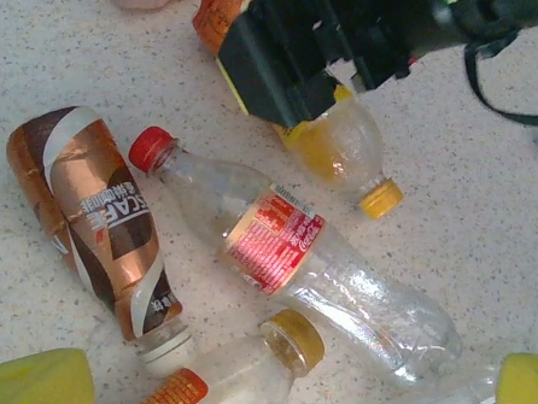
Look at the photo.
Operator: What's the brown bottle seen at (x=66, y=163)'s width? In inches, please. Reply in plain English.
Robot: From the image, the width of the brown bottle seen at (x=66, y=163) is estimated at 2.1in.
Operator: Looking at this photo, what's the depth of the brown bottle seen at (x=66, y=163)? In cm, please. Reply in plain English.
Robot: The brown bottle seen at (x=66, y=163) sits 25.7cm from the camera.
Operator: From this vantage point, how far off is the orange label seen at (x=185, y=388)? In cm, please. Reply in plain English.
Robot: The distance between the lens and the orange label seen at (x=185, y=388) is 24.6cm.
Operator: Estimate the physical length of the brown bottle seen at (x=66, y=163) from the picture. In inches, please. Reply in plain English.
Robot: The longest side of the brown bottle seen at (x=66, y=163) is approximately 6.4in.
